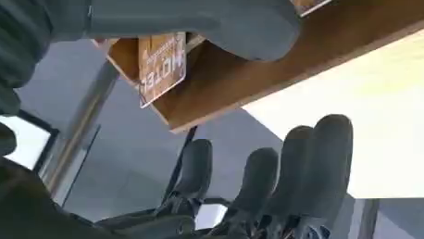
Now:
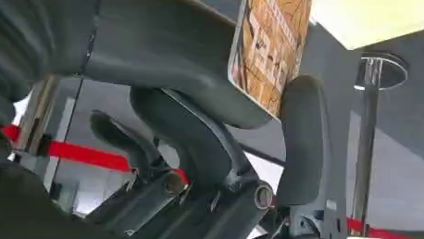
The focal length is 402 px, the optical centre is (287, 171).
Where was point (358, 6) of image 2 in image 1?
[368, 173]
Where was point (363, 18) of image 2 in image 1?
[372, 181]
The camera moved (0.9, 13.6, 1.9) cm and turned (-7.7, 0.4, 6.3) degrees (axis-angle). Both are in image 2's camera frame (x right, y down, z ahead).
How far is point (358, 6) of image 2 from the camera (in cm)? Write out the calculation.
Match in image 1: (368, 173)
Lens distortion: small
With the camera's turn undone = (368, 173) rotated by (7.7, -0.4, -6.3) degrees = (363, 110)
Parallax in y = 110 - 6 = 104 px
Pixels from centre = 110 - 171 = -61 px
Depth = (focal length · move down - pixels from centre · move ahead) / parallax = (402 · 13.6 - (-61) · 1.9) / 104 = (5467.2 - (-115.9)) / 104 = 5583.1 / 104 = 53.7 cm
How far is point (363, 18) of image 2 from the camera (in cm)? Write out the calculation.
Match in image 1: (372, 181)
Lens distortion: small
With the camera's turn undone = (372, 181) rotated by (7.7, -0.4, -6.3) degrees = (367, 118)
Parallax in y = 118 - 18 = 100 px
Pixels from centre = 118 - 171 = -53 px
Depth = (focal length · move down - pixels from centre · move ahead) / parallax = (402 · 13.6 - (-53) · 1.9) / 100 = (5467.2 - (-100.7)) / 100 = 5567.9 / 100 = 55.7 cm
